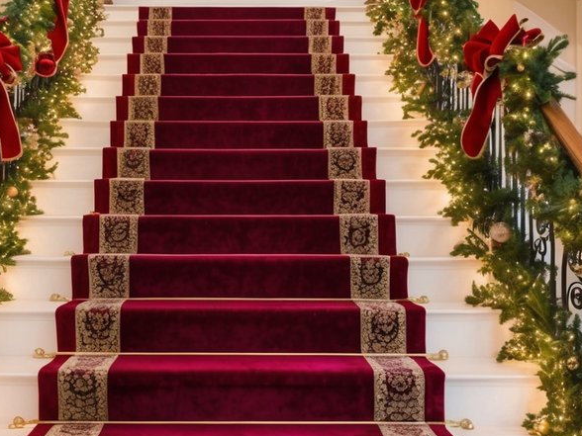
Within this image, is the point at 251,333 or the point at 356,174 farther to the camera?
the point at 356,174

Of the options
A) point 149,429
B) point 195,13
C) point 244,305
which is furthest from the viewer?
point 195,13

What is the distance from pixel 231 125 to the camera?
13.3 ft

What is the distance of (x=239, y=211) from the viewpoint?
3.58 metres

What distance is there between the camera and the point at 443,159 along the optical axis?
366 cm

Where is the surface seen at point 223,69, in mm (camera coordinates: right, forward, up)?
(-484, 4924, 1055)

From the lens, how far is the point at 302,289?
311 cm

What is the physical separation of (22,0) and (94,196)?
108 cm

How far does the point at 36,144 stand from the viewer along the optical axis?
366 cm

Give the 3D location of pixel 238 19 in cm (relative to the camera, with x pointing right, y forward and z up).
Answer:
(-45, 579, 167)

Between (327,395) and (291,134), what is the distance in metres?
1.88

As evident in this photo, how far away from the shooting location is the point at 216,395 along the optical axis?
2.57 metres

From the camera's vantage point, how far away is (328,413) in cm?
259

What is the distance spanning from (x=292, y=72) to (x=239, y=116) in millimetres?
837

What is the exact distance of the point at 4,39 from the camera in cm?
281

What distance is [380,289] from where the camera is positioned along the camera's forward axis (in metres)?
3.12

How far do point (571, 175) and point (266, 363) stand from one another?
1.30 m

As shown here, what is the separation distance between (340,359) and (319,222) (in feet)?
2.53

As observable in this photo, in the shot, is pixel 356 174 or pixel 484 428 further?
pixel 356 174

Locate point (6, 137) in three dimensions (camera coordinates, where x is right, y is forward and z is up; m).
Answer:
(-1.23, 2.96, 0.35)

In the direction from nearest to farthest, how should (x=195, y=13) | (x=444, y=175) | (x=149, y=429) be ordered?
(x=149, y=429) → (x=444, y=175) → (x=195, y=13)

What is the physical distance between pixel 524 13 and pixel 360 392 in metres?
4.60

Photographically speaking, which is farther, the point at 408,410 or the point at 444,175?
the point at 444,175
